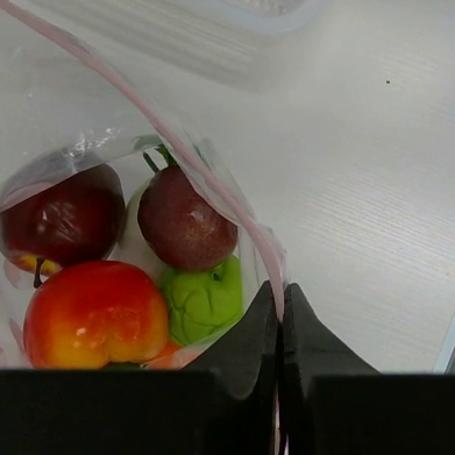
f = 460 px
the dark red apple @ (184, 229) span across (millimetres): 60
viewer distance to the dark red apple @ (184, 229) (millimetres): 256
